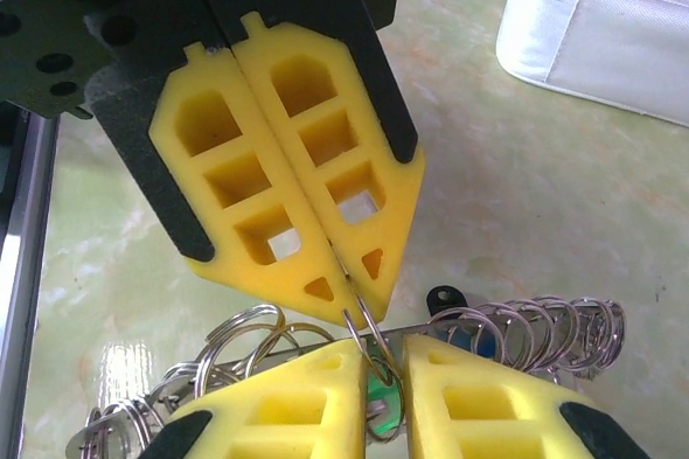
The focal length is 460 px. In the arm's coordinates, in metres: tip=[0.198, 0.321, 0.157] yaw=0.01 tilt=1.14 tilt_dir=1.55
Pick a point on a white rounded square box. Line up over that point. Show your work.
White rounded square box: pixel (642, 5)
Spot straight below the gripper: (385, 358)
Error right in the image ≈ 0.177 m
Error up in the image ≈ 0.246 m
Image right, in the arm's axes = (cos(yaw), sin(yaw)) = (cos(0.01), sin(0.01)) = (1.000, 0.010)
Image up, in the arm's axes = (-sin(yaw), cos(yaw)) = (-0.010, 1.000)
Move = error right * image right + error up * image up = 0.177 * (1.000, 0.010) + 0.246 * (-0.010, 1.000) = (0.175, 0.248) m
New position = tip + move = (0.198, 0.321) + (0.175, 0.248) = (0.373, 0.569) m
Length of the move = sqrt(0.175^2 + 0.248^2) = 0.304 m
Lined up already (within 0.02 m)? 0.304 >= 0.02, so no
